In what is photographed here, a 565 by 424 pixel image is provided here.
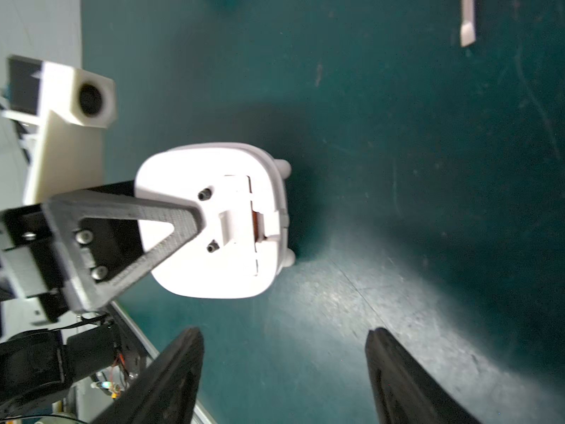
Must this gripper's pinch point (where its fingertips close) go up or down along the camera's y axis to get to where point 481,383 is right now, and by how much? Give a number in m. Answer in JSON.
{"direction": "down", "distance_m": 0.026}

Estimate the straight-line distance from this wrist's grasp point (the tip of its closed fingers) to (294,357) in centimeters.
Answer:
10.0

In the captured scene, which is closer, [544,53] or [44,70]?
[544,53]

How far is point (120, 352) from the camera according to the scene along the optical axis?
0.368 meters

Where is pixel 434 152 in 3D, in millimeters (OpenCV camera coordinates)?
(78, -28, 124)

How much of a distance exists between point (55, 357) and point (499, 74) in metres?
0.516

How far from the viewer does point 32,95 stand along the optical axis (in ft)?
0.429

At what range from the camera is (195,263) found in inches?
5.89

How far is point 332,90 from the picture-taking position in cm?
15.6

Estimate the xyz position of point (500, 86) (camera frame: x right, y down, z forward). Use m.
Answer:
(0.098, -0.053, 0.109)

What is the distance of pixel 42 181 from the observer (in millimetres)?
128

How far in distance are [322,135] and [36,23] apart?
656 mm

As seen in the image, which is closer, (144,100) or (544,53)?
(544,53)

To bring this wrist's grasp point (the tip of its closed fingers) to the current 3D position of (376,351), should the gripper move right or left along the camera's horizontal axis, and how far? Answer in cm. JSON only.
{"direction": "right", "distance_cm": 3.2}

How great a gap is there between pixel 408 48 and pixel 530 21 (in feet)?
0.153

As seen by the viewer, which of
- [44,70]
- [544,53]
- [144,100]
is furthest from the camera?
[144,100]

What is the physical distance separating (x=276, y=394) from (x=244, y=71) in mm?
252

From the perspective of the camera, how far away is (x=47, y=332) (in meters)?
0.324

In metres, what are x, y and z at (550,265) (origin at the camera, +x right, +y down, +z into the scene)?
(0.110, 0.020, 0.101)

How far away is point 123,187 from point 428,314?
0.190m

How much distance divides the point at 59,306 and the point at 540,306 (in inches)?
9.72

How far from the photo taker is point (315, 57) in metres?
0.163

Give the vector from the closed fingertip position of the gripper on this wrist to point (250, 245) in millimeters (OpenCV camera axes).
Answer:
(-21, -31, 45)

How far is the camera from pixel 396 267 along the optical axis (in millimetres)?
136

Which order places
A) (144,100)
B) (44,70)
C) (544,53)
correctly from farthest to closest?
(144,100) → (44,70) → (544,53)

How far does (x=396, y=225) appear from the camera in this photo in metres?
0.135
